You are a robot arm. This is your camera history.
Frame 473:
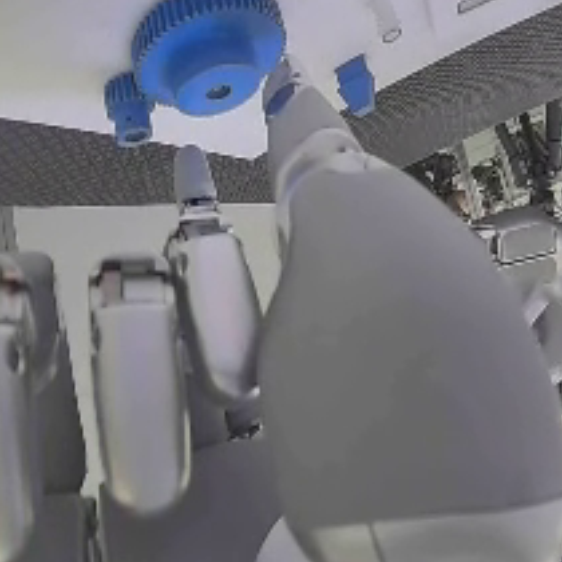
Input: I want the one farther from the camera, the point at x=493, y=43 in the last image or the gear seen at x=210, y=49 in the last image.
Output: The point at x=493, y=43 in the last image.
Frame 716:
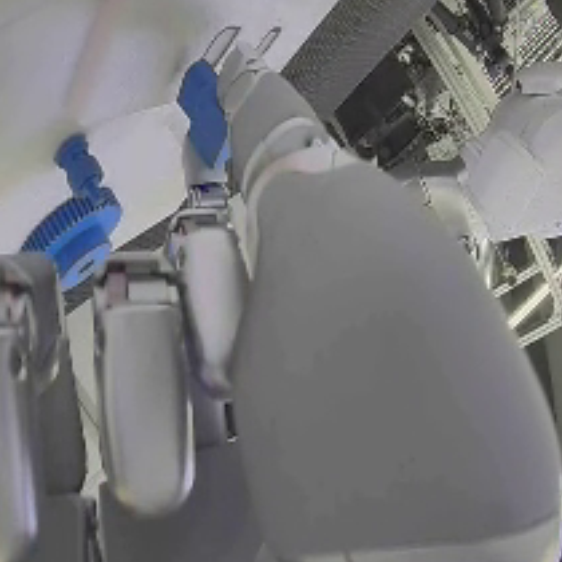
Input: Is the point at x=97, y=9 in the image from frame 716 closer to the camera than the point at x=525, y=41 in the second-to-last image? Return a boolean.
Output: True
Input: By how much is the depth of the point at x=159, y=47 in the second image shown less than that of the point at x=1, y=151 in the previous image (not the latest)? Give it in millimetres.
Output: 40 millimeters.
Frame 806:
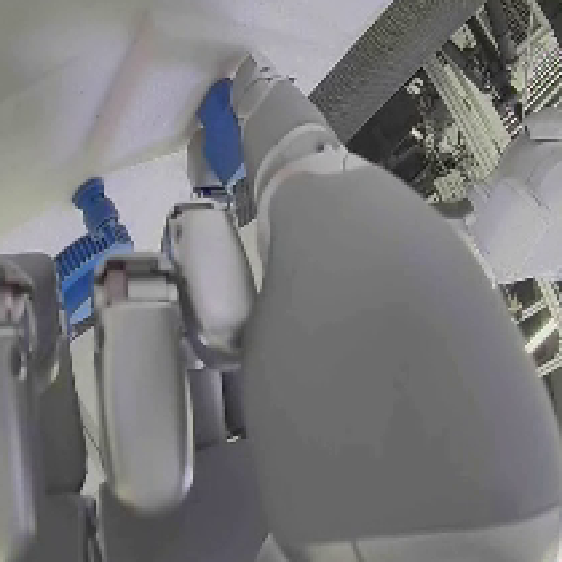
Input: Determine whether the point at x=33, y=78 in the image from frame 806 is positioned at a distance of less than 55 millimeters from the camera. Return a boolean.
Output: False
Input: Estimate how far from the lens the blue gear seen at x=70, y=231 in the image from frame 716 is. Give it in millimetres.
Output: 159 millimeters.
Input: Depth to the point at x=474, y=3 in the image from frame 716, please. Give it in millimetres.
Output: 585 millimeters.
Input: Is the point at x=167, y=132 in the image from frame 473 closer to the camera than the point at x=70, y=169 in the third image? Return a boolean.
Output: False
